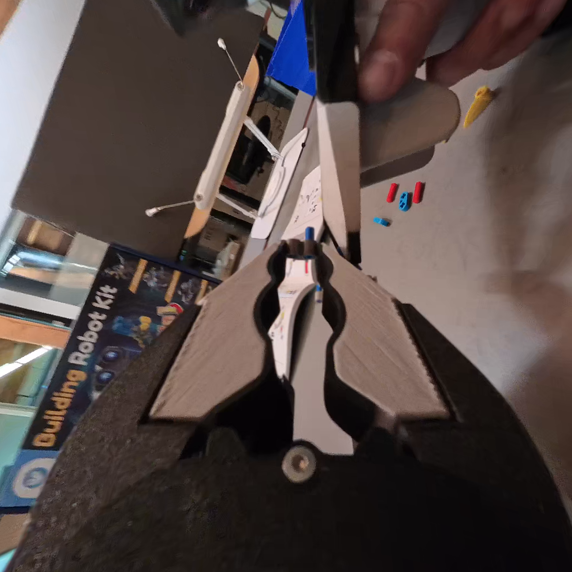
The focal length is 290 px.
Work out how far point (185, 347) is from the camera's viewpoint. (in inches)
approx. 3.2 in

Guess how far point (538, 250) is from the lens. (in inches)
approx. 4.8 in

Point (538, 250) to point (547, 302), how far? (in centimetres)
approx. 2.4 cm

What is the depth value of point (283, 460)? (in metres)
approx. 0.054 m

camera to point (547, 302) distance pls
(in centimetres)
approx. 11.4 cm

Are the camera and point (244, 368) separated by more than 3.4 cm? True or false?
true

